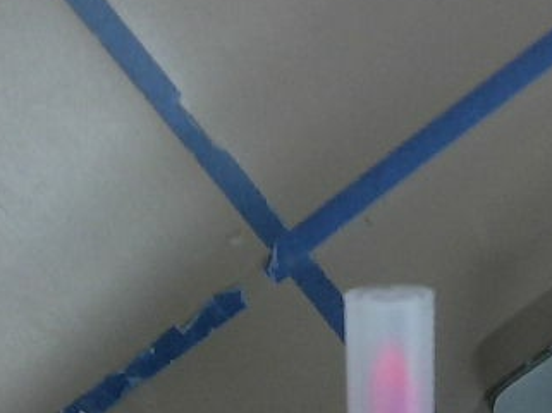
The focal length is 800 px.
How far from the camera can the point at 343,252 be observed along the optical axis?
262 mm

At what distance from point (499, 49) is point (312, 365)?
12.0 centimetres

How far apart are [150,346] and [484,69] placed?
0.14 m

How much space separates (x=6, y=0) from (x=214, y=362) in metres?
0.13

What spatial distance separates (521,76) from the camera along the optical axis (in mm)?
253

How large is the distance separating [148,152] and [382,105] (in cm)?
7.7

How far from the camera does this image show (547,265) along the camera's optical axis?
25.8 cm

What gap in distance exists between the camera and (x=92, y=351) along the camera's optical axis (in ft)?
0.89

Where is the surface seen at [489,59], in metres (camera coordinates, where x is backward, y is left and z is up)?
(-0.254, -0.068, 0.047)

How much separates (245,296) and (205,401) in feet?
0.13

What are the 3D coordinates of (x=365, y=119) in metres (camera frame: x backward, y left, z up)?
(-0.258, -0.029, 0.028)

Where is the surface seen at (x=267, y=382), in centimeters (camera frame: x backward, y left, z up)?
(-26.7, 0.3, -6.0)

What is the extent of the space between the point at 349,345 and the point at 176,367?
133 millimetres

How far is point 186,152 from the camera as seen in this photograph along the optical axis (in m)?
0.26

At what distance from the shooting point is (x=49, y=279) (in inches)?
10.59

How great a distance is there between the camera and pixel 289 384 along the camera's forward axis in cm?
26.7

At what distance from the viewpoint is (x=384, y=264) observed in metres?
0.26

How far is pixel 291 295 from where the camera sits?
0.26 m
